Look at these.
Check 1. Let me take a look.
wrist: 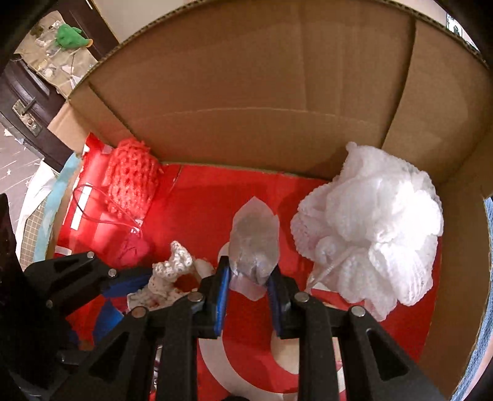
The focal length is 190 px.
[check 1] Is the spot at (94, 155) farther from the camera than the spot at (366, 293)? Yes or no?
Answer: Yes
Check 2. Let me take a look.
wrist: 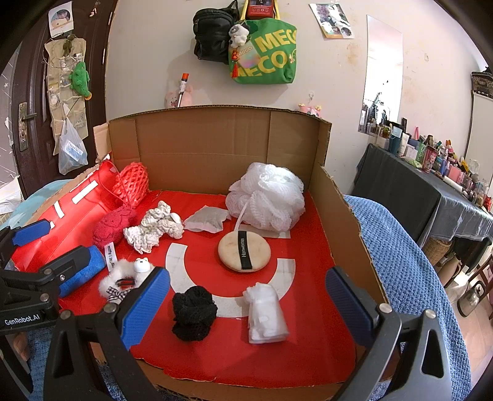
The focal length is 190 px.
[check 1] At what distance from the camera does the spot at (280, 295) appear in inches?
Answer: About 3.1 in.
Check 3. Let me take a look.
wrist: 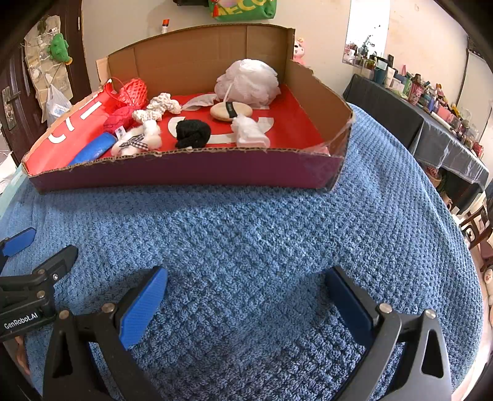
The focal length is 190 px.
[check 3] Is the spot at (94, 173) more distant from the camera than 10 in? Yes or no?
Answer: No
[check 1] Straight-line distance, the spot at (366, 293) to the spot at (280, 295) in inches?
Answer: approx 1.9 in
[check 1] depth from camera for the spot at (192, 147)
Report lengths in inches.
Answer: I'd say 5.9 in.
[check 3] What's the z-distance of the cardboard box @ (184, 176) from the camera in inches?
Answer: 5.0 in or so.
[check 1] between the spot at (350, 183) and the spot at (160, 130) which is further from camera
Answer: Probably the spot at (160, 130).
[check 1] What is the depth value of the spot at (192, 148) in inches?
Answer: Looks like 6.0 in.
